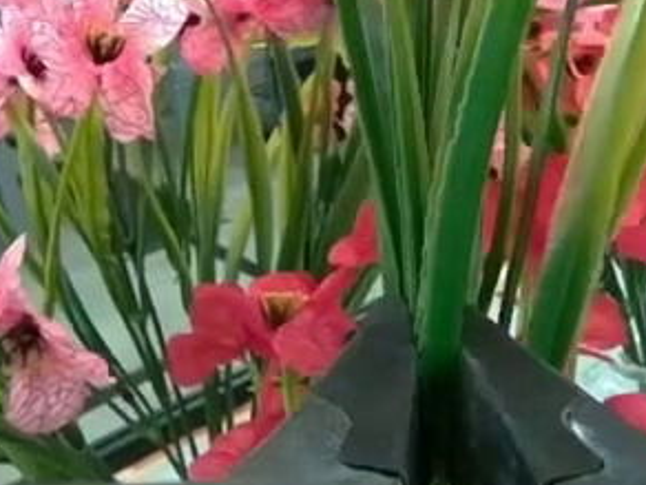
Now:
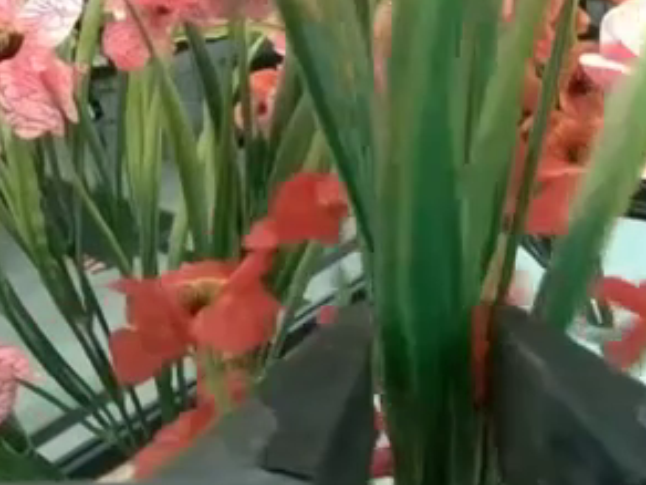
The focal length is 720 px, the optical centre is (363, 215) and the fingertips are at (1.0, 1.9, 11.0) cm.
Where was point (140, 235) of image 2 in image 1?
[201, 239]
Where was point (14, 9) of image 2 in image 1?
[115, 13]
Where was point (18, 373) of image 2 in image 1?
[93, 377]
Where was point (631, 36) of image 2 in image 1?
out of view
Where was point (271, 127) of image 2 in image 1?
[346, 146]
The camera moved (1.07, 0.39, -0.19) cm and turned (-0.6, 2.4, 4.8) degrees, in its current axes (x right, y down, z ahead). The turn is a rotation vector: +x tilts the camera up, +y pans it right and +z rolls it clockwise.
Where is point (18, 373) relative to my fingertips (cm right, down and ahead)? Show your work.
Match in image 1: (93, 377)
Lens distortion: small
Corrected for the turn = (93, 377) rotated by (0.6, -2.4, -4.8) degrees = (73, 395)
Disparity in x = 73 − 18 = 55 px
Pixels from centre = 73 − 363 = -290 px
Depth = (focal length × move right − pixels from centre × move ahead) ÷ disparity = (720 × 1.07 − (-290) × (-0.19)) ÷ 55 = (770.4 − 55.1) ÷ 55 = 715.3 ÷ 55 = 13.0 cm
Right of the camera = (x − centre x) × depth ÷ focal length = (18 − 363) × 13.0 ÷ 720 = -6.2 cm
Down from the camera = (y − centre y) × depth ÷ focal length = (373 − 215) × 13.0 ÷ 720 = 2.9 cm
Offset = (right, down, depth) − fingertips = (-6.2, 2.9, 13.0) − (1.0, 1.9, 11.0) = (-7.2, 1.0, 2.0) cm
Between the fingers? no
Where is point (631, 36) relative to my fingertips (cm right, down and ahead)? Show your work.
Match in image 1: out of view, so can't triangulate
Estimated depth ≈ 20.1 cm
Right of the camera = (x − centre x) × depth ÷ focal length = (631 − 363) × 20.1 ÷ 720 = 7.5 cm
Down from the camera = (y − centre y) × depth ÷ focal length = (36 − 215) × 20.1 ÷ 720 = -5.0 cm
Offset = (right, down, depth) − fingertips = (7.5, -5.0, 20.1) − (1.0, 1.9, 11.0) = (6.5, -6.9, 9.1) cm
Between the fingers? no
